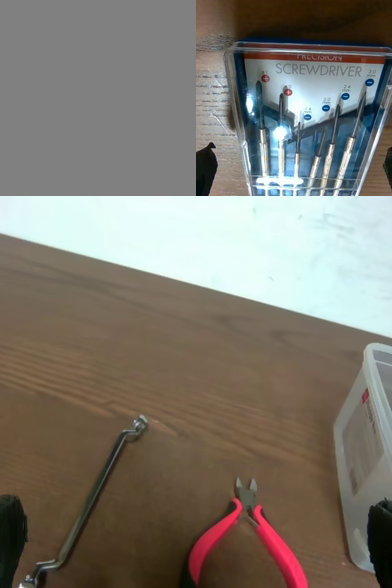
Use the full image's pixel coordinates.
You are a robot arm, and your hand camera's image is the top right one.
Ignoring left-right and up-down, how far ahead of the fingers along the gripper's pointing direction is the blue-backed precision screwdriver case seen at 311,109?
1.2 centimeters
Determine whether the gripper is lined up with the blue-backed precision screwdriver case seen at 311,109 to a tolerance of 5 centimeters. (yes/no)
yes
